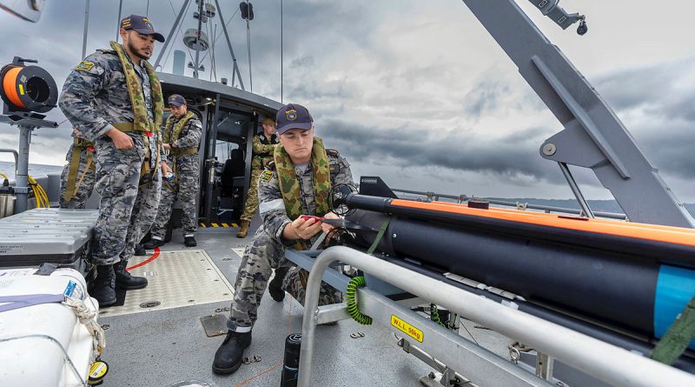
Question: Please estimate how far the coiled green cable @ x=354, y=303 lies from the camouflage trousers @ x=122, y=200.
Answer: The distance is about 1.70 m.

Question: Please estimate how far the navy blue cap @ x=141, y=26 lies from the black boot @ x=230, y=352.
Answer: The distance is about 1.96 m.

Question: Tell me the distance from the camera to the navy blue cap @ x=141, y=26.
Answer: The navy blue cap @ x=141, y=26 sits about 2.24 m away.

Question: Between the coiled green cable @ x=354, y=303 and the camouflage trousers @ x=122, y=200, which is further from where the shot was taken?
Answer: The camouflage trousers are the farther one.

